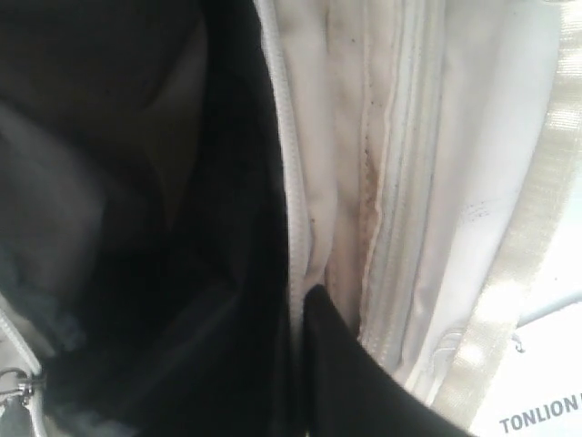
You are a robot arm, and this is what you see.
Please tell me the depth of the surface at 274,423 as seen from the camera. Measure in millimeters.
Close to 63 millimeters.
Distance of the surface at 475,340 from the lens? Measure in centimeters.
Roughly 19.9 centimeters.
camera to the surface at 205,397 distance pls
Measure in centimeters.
I'd say 6.9 centimeters.
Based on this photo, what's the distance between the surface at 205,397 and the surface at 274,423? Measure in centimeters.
My estimate is 1.2 centimeters.
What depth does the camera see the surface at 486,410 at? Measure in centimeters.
20.0 centimeters.
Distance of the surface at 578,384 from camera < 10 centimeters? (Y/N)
N
